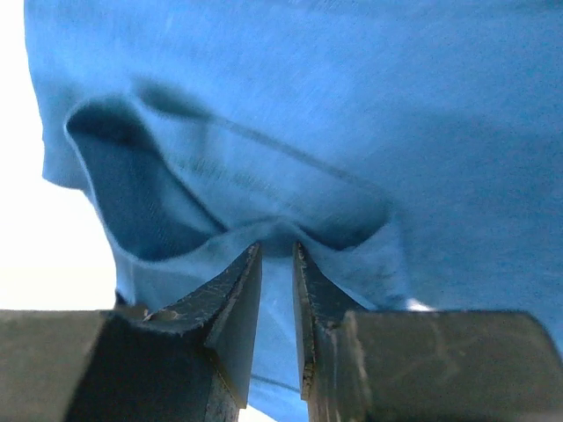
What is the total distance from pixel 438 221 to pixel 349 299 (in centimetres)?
4.3

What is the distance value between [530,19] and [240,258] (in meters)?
0.105

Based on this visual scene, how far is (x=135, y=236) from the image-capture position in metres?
0.181

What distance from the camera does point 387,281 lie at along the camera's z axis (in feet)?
0.425

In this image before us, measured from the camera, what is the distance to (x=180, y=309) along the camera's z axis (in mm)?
79

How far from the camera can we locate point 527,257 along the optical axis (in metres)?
0.102

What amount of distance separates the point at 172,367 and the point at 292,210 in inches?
3.57

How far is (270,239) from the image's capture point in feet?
0.493

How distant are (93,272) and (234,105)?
0.813 feet

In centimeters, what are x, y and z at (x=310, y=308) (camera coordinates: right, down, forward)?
(0.5, 2.4, 8.3)

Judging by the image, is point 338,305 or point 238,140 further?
point 238,140

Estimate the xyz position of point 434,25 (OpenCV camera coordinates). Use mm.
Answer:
(35, -44, 82)

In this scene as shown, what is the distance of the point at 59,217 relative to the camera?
270 mm

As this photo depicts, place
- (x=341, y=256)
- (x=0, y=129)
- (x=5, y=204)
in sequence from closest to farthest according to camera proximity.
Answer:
1. (x=341, y=256)
2. (x=0, y=129)
3. (x=5, y=204)

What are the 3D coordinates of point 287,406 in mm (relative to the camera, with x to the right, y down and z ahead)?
(-1, 137, 237)

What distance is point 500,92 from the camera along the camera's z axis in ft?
0.272

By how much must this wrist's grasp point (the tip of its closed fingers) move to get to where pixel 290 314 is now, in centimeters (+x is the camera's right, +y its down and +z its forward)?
(0.6, 3.5, 2.7)

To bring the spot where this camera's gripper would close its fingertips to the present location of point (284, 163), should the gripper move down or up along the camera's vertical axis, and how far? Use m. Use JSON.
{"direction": "up", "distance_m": 0.036}

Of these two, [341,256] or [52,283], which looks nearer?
[341,256]

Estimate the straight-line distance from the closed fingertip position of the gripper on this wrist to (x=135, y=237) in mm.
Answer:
82

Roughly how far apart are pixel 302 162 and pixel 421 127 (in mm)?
44

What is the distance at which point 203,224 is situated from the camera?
0.172 m

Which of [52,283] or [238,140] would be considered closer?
[238,140]

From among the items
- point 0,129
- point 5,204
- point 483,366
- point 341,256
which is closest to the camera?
point 483,366

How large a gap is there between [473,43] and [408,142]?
0.030 m

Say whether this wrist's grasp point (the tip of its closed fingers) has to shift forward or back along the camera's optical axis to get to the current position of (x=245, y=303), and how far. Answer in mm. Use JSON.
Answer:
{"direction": "back", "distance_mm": 28}

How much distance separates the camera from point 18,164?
0.250 meters
